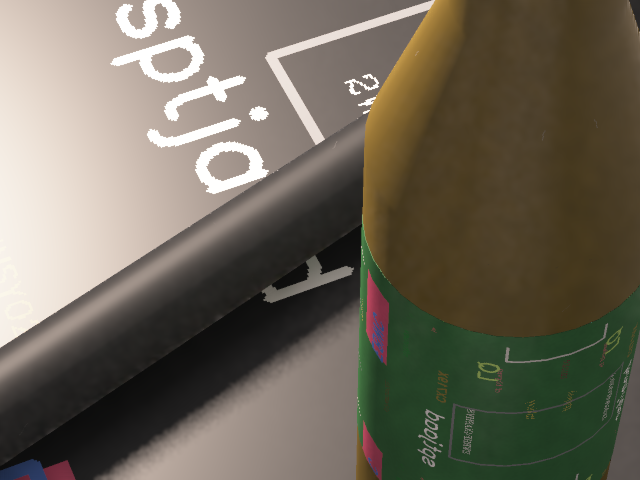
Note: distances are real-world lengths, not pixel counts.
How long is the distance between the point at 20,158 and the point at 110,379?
0.305 ft

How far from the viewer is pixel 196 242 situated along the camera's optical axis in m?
0.505

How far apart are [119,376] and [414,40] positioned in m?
0.165

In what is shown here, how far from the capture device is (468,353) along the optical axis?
0.383 m

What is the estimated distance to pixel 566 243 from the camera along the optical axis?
35.7cm

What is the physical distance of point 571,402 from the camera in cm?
40.0

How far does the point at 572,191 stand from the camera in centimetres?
35.1

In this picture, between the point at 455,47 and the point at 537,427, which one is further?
the point at 537,427

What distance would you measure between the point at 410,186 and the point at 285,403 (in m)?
0.154

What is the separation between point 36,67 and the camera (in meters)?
0.578

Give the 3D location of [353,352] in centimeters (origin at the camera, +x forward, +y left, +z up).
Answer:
(51.4, -0.9, -3.0)

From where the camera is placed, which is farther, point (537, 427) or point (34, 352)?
point (34, 352)

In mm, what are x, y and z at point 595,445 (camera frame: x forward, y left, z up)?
(423, -60, -45)

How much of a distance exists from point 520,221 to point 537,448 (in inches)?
2.90

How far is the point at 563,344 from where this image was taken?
0.381 metres

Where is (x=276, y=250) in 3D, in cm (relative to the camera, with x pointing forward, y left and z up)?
(51.1, 1.1, -0.3)

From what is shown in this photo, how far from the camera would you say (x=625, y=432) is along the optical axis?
1.637 ft

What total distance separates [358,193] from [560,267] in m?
0.166

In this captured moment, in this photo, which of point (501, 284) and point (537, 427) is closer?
point (501, 284)

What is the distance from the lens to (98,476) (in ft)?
1.611

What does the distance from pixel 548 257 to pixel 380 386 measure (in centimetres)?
7.0

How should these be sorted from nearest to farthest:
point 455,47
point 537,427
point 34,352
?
point 455,47 < point 537,427 < point 34,352

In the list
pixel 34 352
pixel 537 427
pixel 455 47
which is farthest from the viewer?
pixel 34 352
